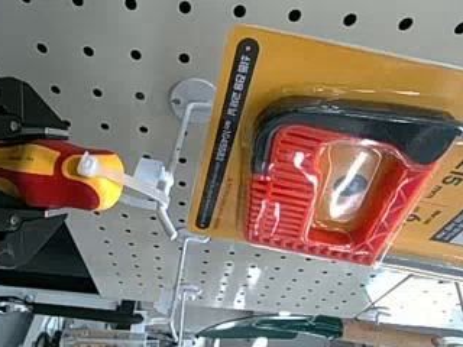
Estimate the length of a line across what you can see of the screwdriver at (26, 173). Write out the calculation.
Real size ≈ 2.4 cm
Edges: (25, 202), (28, 143)
Apparent size = √((28 - 25)² + (202 - 143)²) = 59 px
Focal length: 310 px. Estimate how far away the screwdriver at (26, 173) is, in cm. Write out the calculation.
Distance from the camera = focal length · real size / apparent size = 310 · 2.4 / 59 = 12.6 cm
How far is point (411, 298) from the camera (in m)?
0.412
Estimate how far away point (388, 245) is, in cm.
16.1
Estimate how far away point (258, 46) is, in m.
0.110
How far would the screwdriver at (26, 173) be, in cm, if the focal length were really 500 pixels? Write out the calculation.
Distance from the camera = focal length · real size / apparent size = 500 · 2.4 / 59 = 20.3 cm
